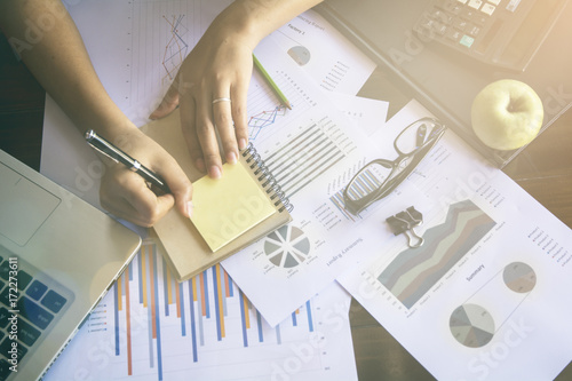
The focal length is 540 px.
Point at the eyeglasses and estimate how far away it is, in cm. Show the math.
Location: (394, 169)
Edge pixels: (346, 209), (438, 121)
Span in pixels = sqrt((438 - 346)^2 + (209 - 121)^2) = 127 px
Physical span ≈ 13.8 cm
Distance from the camera = focal length * physical span / span in pixels = 540 * 13.8 / 127 = 58.7 cm
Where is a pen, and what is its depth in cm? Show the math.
Location: (125, 160)
Edge pixels: (86, 134), (169, 190)
Span in pixels = sqrt((169 - 86)^2 + (190 - 134)^2) = 100 px
Physical span ≈ 9.2 cm
Distance from the camera = focal length * physical span / span in pixels = 540 * 9.2 / 100 = 49.7 cm
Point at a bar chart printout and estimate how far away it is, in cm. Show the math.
Location: (203, 331)
Edge pixels: (81, 328), (349, 338)
Span in pixels = sqrt((349 - 81)^2 + (338 - 328)^2) = 268 px
Physical span ≈ 26.7 cm
Distance from the camera = focal length * physical span / span in pixels = 540 * 26.7 / 268 = 53.8 cm
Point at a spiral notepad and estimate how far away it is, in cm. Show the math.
Location: (238, 229)
Edge pixels: (176, 112), (231, 254)
Span in pixels = sqrt((231 - 176)^2 + (254 - 112)^2) = 152 px
Physical span ≈ 15.5 cm
Distance from the camera = focal length * physical span / span in pixels = 540 * 15.5 / 152 = 55.1 cm
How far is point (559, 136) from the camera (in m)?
0.593
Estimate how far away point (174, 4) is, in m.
0.649
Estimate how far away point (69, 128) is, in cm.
59.3
